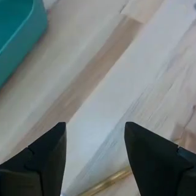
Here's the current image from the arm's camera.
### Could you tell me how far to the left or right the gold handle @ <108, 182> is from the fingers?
Right by 0.8 inches.

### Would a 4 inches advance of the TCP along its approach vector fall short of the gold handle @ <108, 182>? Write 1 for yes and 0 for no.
0

